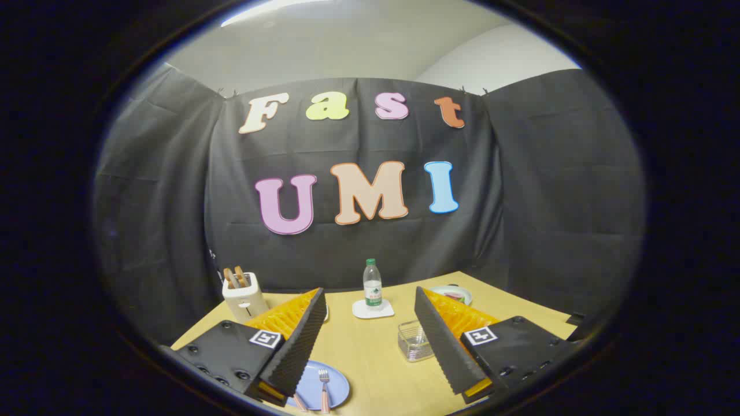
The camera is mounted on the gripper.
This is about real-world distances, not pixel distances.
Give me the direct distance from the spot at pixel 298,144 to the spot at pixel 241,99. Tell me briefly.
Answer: Close to 642 millimetres.
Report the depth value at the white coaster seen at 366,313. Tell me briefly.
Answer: That's 573 millimetres.
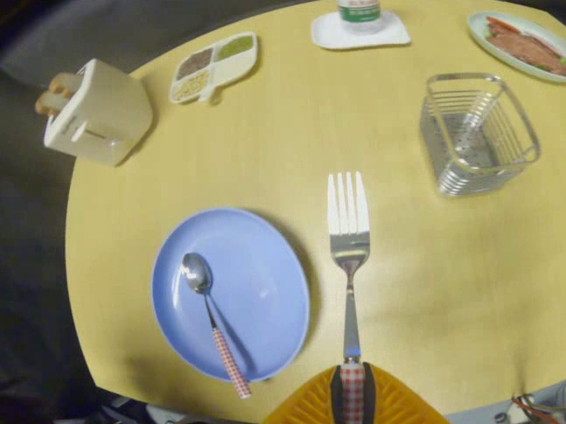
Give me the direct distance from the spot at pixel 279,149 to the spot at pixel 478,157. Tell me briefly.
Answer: Close to 223 millimetres.
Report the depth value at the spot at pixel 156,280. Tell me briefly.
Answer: That's 328 millimetres.
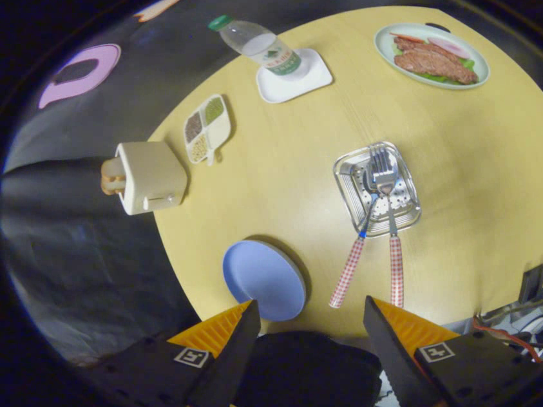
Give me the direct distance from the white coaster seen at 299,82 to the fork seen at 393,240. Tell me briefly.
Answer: Close to 334 millimetres.
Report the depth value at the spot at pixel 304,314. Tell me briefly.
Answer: That's 373 millimetres.
